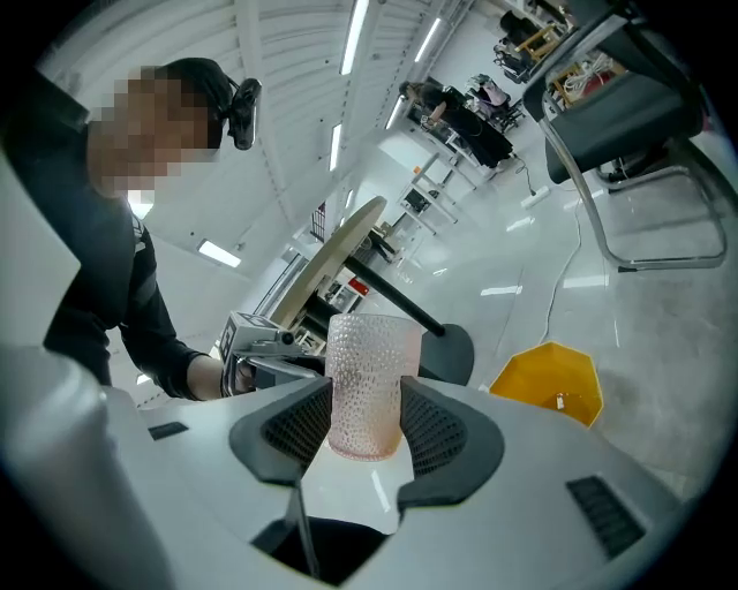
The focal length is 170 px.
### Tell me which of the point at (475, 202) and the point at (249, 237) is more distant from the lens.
The point at (249, 237)

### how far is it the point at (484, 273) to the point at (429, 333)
55.0 cm

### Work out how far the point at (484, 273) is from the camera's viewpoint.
100.4 cm

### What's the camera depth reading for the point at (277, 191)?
318.5 cm

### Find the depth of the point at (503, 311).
70.9 cm

